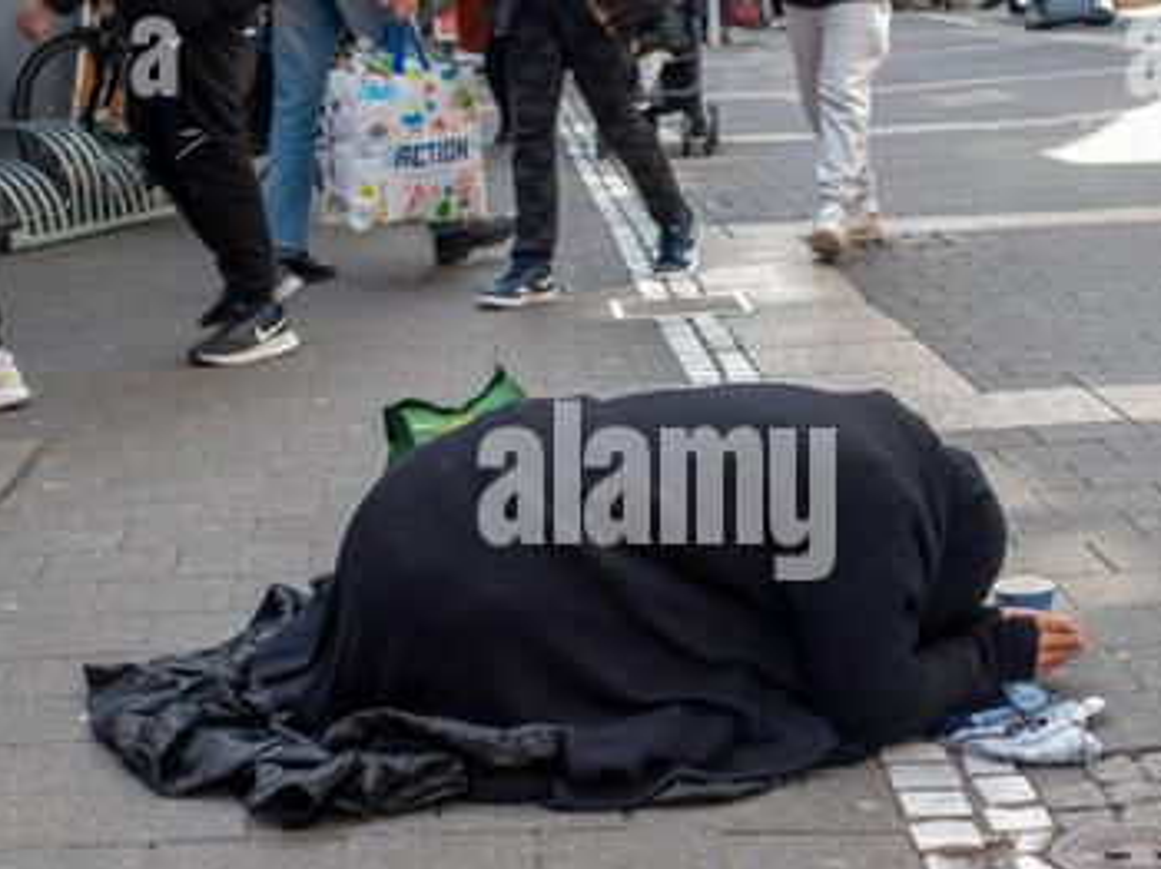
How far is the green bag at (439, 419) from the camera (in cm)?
503.9
